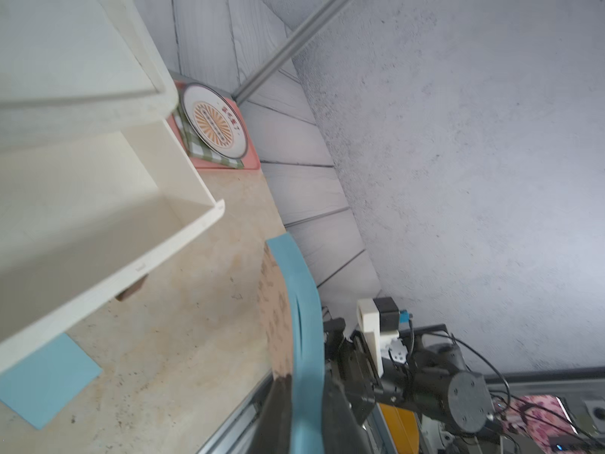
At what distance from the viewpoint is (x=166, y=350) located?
1.363 feet

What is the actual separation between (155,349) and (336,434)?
44.3 cm

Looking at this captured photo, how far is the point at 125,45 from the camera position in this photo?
0.262 m

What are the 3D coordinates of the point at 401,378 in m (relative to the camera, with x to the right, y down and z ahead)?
(0.129, 0.187, 0.329)

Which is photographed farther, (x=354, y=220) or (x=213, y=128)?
(x=354, y=220)

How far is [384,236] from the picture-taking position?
741mm

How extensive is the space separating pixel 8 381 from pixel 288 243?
0.395m

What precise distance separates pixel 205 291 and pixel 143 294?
12.0cm

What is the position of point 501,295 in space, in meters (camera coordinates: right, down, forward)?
(0.495, 0.159, 0.632)

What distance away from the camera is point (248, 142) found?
78.3 cm

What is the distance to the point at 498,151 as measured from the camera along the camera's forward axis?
23.12 inches

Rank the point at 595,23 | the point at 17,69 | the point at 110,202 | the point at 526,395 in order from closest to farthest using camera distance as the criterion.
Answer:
the point at 17,69 < the point at 110,202 < the point at 595,23 < the point at 526,395

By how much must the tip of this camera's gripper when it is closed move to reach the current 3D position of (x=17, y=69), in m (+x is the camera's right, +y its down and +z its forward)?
(-0.198, -0.158, 0.088)

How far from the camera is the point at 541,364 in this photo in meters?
0.617

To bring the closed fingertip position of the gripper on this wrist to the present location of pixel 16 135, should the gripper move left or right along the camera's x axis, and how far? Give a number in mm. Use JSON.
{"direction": "left", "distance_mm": 184}

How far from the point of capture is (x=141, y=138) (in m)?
0.304

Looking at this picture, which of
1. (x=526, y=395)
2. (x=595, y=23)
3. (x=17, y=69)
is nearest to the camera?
(x=17, y=69)

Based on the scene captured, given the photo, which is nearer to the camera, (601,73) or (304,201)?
(601,73)

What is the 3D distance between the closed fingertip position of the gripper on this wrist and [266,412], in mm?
25

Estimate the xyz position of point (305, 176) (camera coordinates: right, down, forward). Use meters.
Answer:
(0.010, -0.148, 0.813)

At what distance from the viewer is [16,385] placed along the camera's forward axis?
0.274m

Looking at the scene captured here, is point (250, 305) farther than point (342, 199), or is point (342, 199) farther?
point (342, 199)

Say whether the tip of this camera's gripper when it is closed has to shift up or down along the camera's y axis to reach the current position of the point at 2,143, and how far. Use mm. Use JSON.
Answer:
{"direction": "up", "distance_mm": 105}

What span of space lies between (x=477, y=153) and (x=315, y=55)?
0.489 meters

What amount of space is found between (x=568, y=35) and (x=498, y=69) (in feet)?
0.353

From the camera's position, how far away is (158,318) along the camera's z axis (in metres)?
0.422

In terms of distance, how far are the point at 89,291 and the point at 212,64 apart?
0.717m
